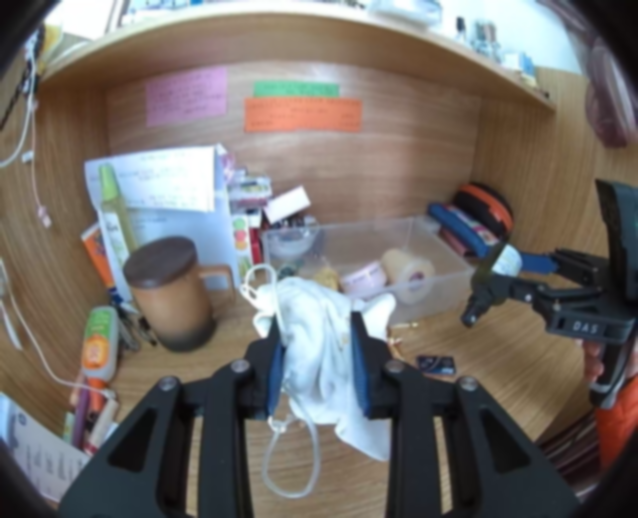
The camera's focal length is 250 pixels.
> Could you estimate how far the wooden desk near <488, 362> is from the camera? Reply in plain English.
23.9 centimeters.
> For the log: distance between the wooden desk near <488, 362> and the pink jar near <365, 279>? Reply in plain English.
Estimated: 20.3 centimeters.
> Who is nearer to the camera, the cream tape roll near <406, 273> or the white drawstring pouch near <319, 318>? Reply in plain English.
The white drawstring pouch is in front.
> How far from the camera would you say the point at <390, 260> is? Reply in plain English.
It's 33.2 centimeters away.
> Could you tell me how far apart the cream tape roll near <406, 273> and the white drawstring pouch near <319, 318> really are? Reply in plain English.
Close to 21.4 centimeters.
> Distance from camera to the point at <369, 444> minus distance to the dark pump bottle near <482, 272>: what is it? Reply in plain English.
Estimated -8.6 centimeters.
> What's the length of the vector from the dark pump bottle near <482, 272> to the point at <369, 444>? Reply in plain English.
Looks like 16.6 centimeters.
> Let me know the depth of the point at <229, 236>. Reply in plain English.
Somewhere near 32.2 centimeters.
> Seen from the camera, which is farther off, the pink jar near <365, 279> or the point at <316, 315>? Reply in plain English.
The pink jar near <365, 279> is farther.
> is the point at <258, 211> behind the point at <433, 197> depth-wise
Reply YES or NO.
NO
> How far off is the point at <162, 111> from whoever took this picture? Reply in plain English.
Close to 29.2 centimeters.
